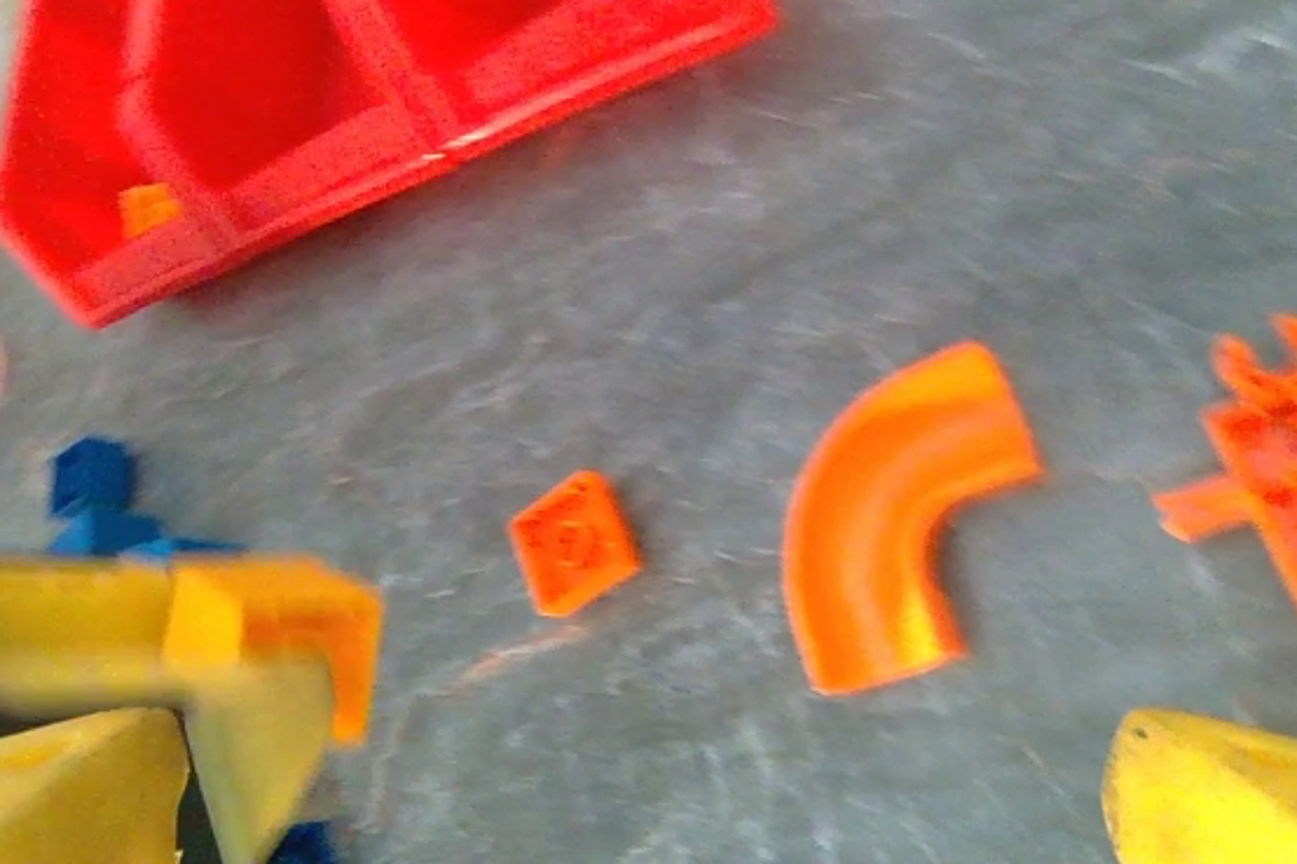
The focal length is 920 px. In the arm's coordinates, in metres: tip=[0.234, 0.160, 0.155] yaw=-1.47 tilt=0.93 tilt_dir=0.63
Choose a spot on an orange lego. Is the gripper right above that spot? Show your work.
Orange lego: at (574, 546)
Going straight down, the gripper lands at: (1005, 723)
Error right in the image ≈ -0.114 m
Error up in the image ≈ 0.050 m
Image right, in the arm's axes = (cos(yaw), sin(yaw)) = (cos(-1.47), sin(-1.47)) = (0.101, -0.995)
Image up, in the arm's axes = (-sin(yaw), cos(yaw)) = (0.995, 0.101)
Move = error right × image right + error up × image up = -0.114 × (0.101, -0.995) + 0.050 × (0.995, 0.101) = (0.038, 0.118) m
New position = tip + move = (0.234, 0.160) + (0.038, 0.118) = (0.272, 0.278) m
Distance to move = √(0.038² + 0.118²) = 0.124 m
Lined up (within 0.02 m)? 0.124 ≥ 0.02, so no
